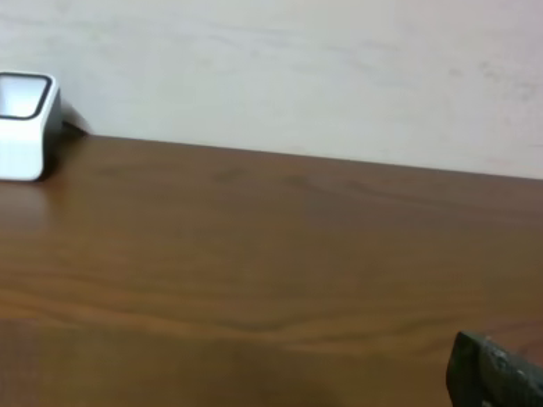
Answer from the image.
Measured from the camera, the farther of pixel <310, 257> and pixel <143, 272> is pixel <310, 257>.
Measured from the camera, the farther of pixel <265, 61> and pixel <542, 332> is pixel <265, 61>.
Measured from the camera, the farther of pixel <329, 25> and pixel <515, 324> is pixel <329, 25>.
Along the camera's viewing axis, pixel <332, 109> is 0.586 metres out.
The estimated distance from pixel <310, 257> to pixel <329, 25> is 0.284 metres.
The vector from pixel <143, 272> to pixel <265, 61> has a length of 0.314 metres.
